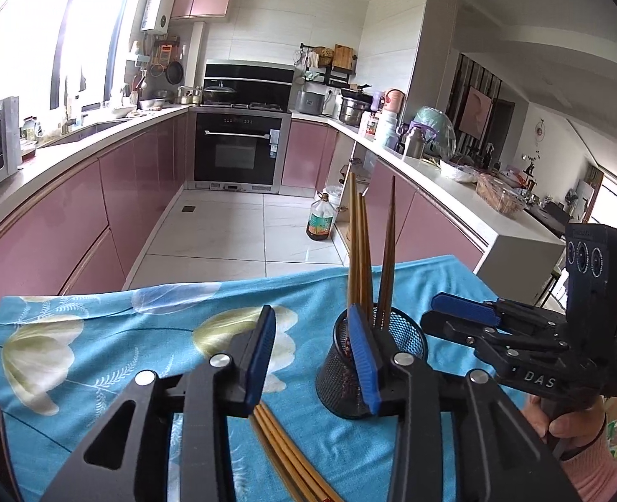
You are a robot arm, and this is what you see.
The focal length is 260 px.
- If I'm looking through this camera, how far away is the point at 299,180 in cm?
= 238.2
- Checking: how far is the point at 516,321 from my camera right now in cm?
= 14.7
- Calculate the distance from the point at 412,219 to the point at 299,180. Give it in cm.
= 161.4
- Which sits closer to the camera, the point at 255,288 or the point at 92,259, in this frame?
= point at 255,288
